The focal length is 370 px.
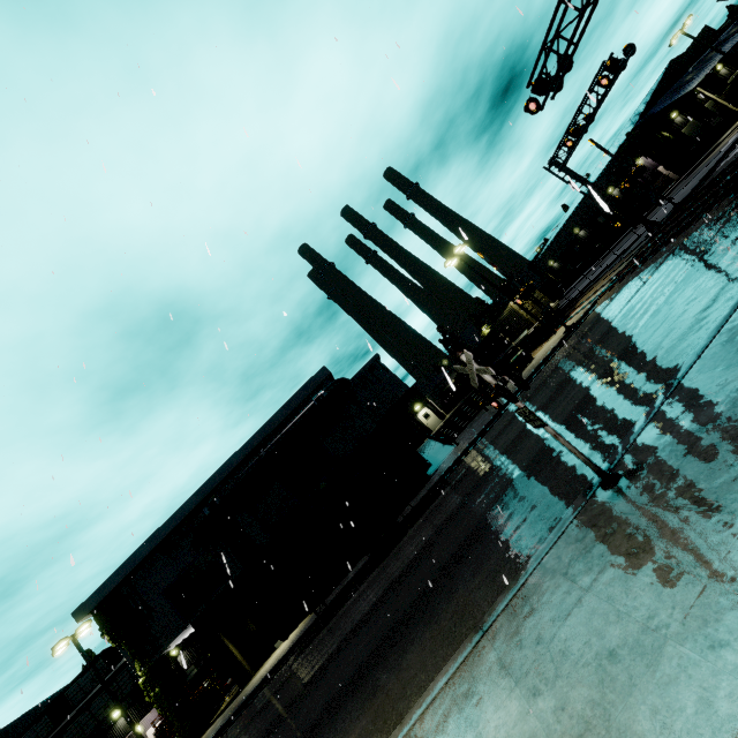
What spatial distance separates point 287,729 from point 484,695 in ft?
30.5

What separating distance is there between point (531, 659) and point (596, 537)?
1657mm

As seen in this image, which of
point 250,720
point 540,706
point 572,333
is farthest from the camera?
point 572,333

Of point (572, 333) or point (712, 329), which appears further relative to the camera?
point (572, 333)

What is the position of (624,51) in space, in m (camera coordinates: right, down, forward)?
(14.32, -17.81, 20.69)

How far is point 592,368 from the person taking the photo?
40.8ft

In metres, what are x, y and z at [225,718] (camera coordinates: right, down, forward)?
(-7.33, 17.87, 18.84)

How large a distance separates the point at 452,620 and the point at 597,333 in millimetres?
13871

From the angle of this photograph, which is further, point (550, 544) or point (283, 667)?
point (283, 667)

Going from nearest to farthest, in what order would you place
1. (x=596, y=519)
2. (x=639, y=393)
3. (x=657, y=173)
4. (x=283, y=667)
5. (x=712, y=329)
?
(x=596, y=519) → (x=712, y=329) → (x=639, y=393) → (x=283, y=667) → (x=657, y=173)

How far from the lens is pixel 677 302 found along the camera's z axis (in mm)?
10172

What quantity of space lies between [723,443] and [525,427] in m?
10.2

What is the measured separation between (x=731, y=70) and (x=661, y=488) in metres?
69.1

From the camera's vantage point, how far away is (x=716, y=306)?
7809 millimetres

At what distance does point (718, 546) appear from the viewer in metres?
3.19

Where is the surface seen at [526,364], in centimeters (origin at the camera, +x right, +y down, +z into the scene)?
(1140, -29, 2673)

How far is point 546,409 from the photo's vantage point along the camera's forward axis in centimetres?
1338

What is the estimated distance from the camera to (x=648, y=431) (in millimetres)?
5617

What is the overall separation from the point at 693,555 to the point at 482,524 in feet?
22.2

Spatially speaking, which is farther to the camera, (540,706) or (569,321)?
(569,321)

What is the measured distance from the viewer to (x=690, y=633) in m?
2.83

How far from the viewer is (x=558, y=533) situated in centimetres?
549

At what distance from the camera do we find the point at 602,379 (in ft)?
34.4
